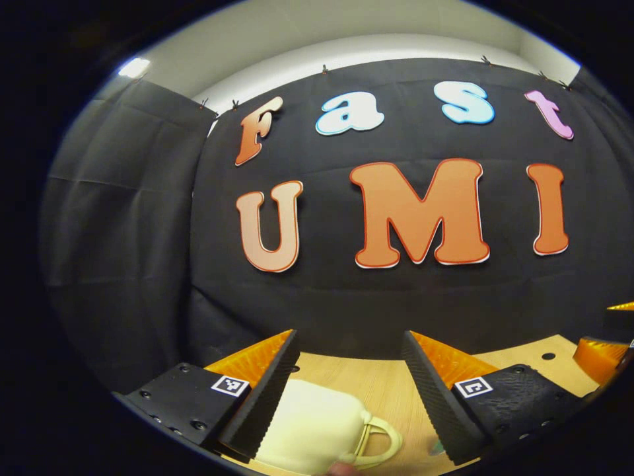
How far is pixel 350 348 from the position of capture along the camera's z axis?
24.02 inches

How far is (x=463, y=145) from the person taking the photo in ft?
1.47

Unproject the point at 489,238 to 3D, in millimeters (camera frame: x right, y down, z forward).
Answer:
(453, 1, 426)

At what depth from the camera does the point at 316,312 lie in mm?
637

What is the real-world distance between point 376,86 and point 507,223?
689 millimetres

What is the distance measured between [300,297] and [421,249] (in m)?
0.41

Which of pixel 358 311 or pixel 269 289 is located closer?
pixel 358 311

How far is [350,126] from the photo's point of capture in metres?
0.59

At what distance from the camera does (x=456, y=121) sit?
45.2cm

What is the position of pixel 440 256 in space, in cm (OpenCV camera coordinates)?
(32.0, 5.4, 48.0)

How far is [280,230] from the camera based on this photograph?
26.71 inches

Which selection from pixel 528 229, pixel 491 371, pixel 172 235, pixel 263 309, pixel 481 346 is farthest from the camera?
pixel 172 235

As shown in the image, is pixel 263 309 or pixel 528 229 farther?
pixel 263 309

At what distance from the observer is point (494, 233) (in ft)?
1.38

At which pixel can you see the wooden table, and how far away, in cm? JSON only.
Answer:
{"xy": [386, 384], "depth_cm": 44.3}

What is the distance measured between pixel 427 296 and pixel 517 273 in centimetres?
28.2

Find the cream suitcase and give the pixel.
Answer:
(317,426)

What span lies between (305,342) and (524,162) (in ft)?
3.23

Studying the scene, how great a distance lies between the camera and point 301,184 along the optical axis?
0.64 meters
